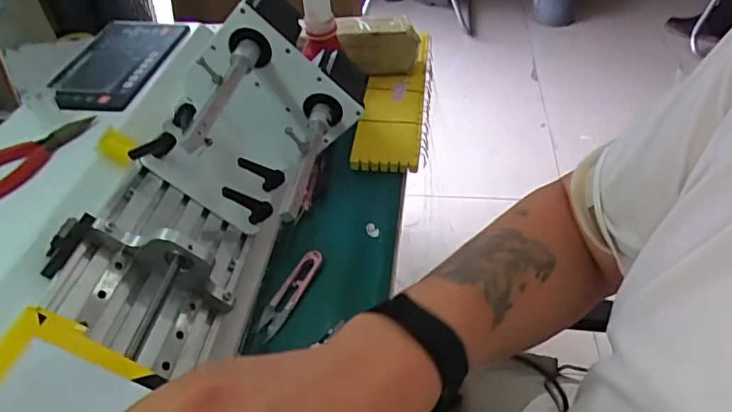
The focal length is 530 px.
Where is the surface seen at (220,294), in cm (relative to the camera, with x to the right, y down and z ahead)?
(-11.4, 7.0, 41.7)

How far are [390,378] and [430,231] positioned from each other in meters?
1.319

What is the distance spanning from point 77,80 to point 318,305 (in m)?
0.326

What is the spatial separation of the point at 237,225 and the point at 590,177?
0.983 feet

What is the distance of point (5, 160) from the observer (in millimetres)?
443

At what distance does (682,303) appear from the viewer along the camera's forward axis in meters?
0.235

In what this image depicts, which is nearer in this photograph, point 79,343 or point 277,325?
point 79,343

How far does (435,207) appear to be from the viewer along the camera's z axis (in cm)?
163.1

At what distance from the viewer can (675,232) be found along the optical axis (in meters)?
0.262

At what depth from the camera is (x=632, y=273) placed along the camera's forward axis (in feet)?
1.013

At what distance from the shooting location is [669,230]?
0.268 meters

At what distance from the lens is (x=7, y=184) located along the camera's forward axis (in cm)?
42.7

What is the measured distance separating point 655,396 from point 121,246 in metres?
0.347

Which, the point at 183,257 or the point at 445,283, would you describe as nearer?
the point at 445,283

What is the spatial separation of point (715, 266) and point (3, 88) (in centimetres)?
64.3

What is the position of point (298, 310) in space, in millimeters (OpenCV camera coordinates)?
(-61, 95, 479)

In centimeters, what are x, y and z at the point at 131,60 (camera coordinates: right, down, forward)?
(-24.3, -15.1, 55.8)

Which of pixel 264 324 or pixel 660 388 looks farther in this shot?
pixel 264 324

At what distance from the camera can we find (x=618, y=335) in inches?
11.74

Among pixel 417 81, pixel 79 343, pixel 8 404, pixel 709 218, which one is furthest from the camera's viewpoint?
pixel 417 81

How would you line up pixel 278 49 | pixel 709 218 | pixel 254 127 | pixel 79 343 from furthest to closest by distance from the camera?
1. pixel 254 127
2. pixel 278 49
3. pixel 79 343
4. pixel 709 218

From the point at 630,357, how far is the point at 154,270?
0.324 metres

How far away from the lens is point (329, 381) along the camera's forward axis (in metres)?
0.252
